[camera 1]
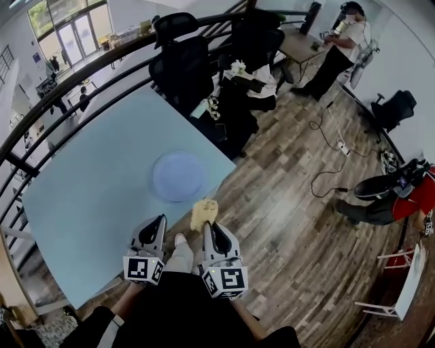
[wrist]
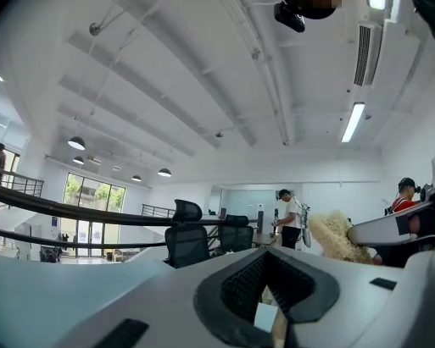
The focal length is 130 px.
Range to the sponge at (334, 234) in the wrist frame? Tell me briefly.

0.11m.

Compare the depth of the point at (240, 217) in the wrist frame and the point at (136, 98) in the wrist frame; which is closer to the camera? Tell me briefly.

I'd say the point at (240, 217) in the wrist frame.

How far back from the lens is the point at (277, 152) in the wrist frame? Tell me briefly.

3.78m, roughly.

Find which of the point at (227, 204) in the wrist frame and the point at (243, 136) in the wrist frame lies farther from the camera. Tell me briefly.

The point at (227, 204) in the wrist frame is further away.

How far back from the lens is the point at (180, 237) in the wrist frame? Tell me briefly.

The depth is 0.88m.

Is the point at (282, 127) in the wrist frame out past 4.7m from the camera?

No.

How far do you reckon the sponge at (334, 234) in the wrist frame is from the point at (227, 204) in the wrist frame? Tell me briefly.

About 5.54m, straight-line.

